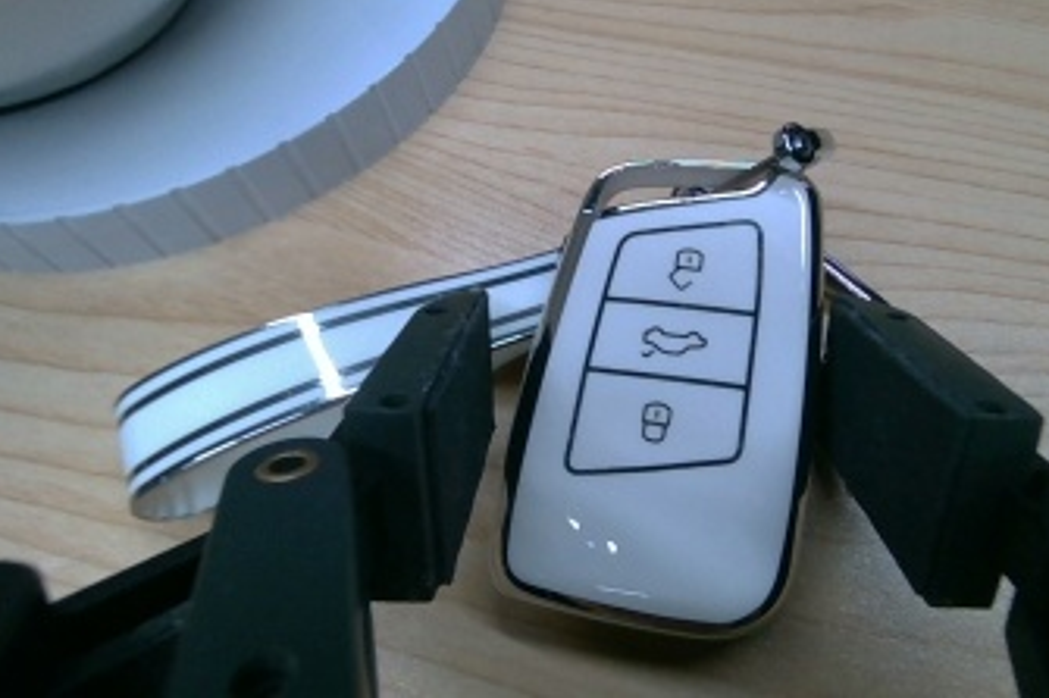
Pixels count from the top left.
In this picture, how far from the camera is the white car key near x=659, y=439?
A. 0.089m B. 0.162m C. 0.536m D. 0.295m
A
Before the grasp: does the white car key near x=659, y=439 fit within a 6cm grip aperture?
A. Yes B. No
A
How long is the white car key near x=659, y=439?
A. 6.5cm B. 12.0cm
A
